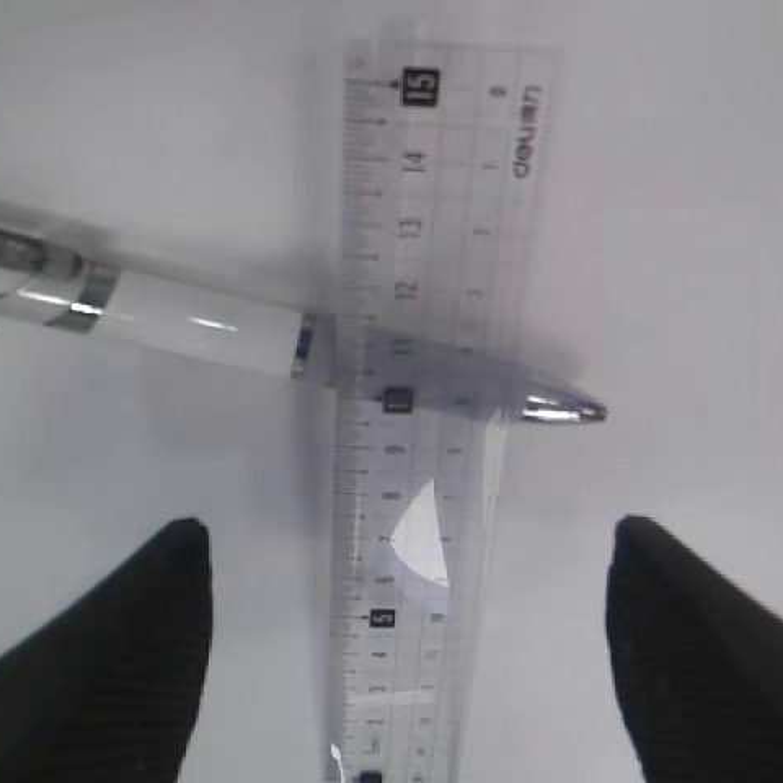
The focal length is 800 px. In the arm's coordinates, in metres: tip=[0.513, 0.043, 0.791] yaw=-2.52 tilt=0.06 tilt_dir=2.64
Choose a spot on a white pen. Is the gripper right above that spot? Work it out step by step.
White pen: at (183, 314)
Where the gripper would land: (405, 483)
Offset right in the picture ≈ -0.036 m
Offset up in the picture ≈ 0.033 m
Picture right, in the arm's axes = (cos(yaw), sin(yaw)) = (cos(-2.52), sin(-2.52)) = (-0.813, -0.582)
Picture up, in the arm's axes = (-sin(yaw), cos(yaw)) = (0.582, -0.813)
Move = offset right · picture right + offset up · picture up = -0.036 · (-0.813, -0.582) + 0.033 · (0.582, -0.813) = (0.048, -0.006) m
Goal = tip + move = (0.513, 0.043) + (0.048, -0.006) = (0.561, 0.037) m
Length of the move = √(0.048² + (-0.006)²) = 0.048 m
Lined up (within 0.02 m)? 0.048 ≥ 0.02, so no
